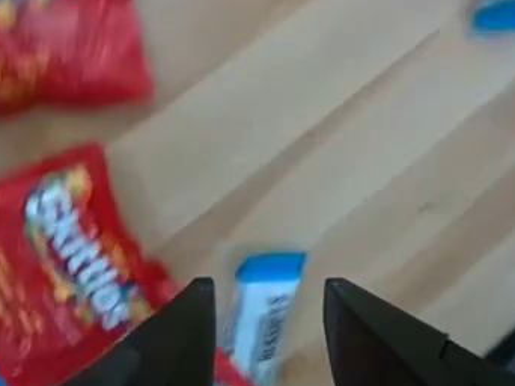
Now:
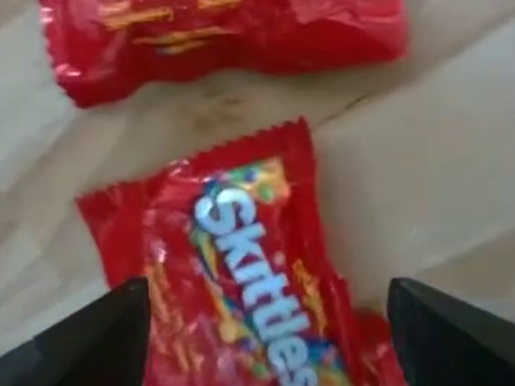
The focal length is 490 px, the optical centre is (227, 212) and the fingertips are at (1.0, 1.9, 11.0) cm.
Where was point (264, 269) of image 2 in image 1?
[81, 243]
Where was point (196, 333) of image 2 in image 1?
[36, 302]
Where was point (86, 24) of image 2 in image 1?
out of view
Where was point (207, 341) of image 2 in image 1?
[44, 305]
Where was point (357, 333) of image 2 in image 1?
[150, 275]
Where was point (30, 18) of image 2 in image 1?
out of view
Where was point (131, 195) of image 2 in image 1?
out of view
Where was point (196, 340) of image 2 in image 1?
[36, 306]
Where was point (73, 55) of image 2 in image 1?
out of view
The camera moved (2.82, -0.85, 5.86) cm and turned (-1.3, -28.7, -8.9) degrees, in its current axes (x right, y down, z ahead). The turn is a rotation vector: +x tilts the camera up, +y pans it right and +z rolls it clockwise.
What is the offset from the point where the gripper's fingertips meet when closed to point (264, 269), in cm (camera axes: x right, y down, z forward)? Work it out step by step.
Same point in image 1: (81, 243)
Lens distortion: small
Without the rotation = (81, 243) rotated by (1.3, 28.7, 8.9) degrees = (329, 228)
Shift in x = 329 − 264 = 65 px
Pixels from centre = 329 − 227 = 102 px
Depth = (focal length × move right − pixels from centre × move ahead) ÷ shift = (490 × 2.82 − 102 × 5.86) ÷ 65 = (1381.8 − 597.72) ÷ 65 = 784.08 ÷ 65 = 12.1 cm
Right of the camera = (x − centre x) × depth ÷ focal length = (264 − 227) × 12.1 ÷ 490 = 0.9 cm
Down from the camera = (y − centre y) × depth ÷ focal length = (269 − 212) × 12.1 ÷ 490 = 1.4 cm
From the fingertips = (right, down, depth) − fingertips = (0.9, 1.4, 12.1) − (1.0, 1.9, 11.0) = (-0.1, -0.5, 1.1) cm
Would the fingertips close on that exact spot? maybe
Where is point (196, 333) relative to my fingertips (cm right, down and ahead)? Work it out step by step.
Same point in image 1: (36, 302)
Lens distortion: small
Without the rotation = (36, 302) rotated by (1.3, 28.7, 8.9) degrees = (280, 275)
Shift in x = 280 − 196 = 84 px
Pixels from centre = 280 − 227 = 53 px
Depth = (focal length × move right − pixels from centre × move ahead) ÷ shift = (490 × 2.82 − 53 × 5.86) ÷ 84 = (1381.8 − 310.58) ÷ 84 = 1071.22 ÷ 84 = 12.8 cm
Right of the camera = (x − centre x) × depth ÷ focal length = (196 − 227) × 12.8 ÷ 490 = -0.8 cm
Down from the camera = (y − centre y) × depth ÷ focal length = (333 − 212) × 12.8 ÷ 490 = 3.2 cm
From the fingertips = (right, down, depth) − fingertips = (-0.8, 3.2, 12.8) − (1.0, 1.9, 11.0) = (-1.8, 1.3, 1.8) cm
Would the fingertips close on that exact spot? maybe
